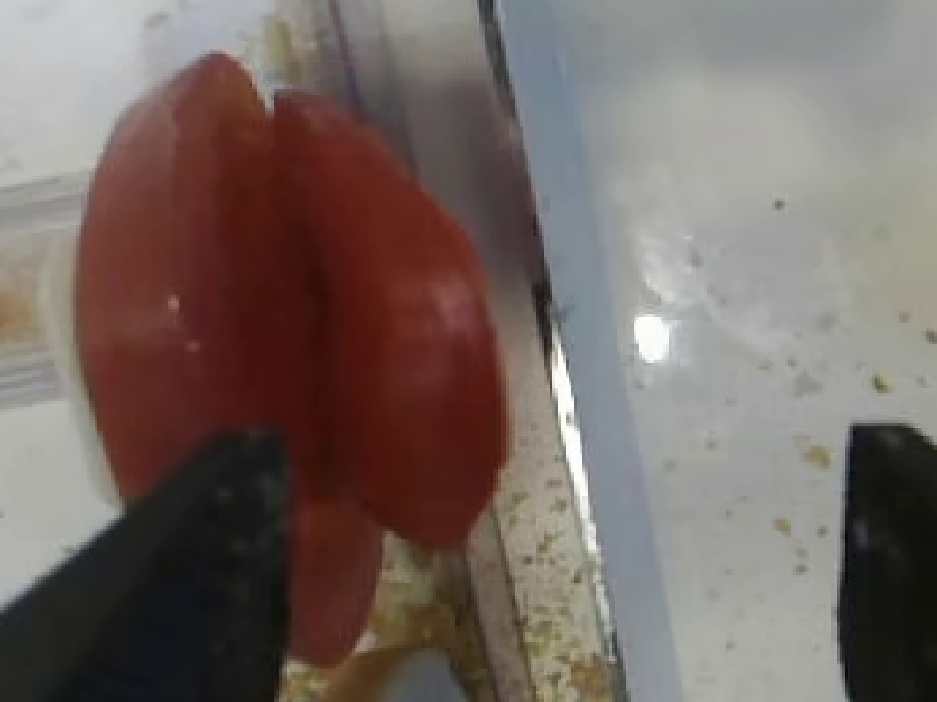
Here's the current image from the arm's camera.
lateral correction for the tomato slices at (288, 340): left
the tomato slices at (288, 340) forward separation from the gripper tips along the gripper's pointing direction: 0.048 metres
